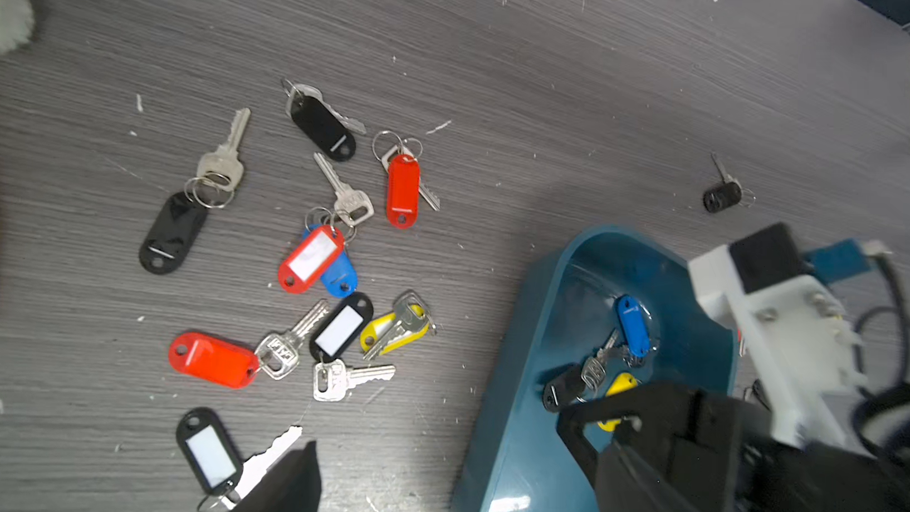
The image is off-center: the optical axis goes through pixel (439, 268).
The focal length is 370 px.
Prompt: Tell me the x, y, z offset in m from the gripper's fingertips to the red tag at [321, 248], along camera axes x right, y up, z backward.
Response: (-0.082, 0.059, -0.144)

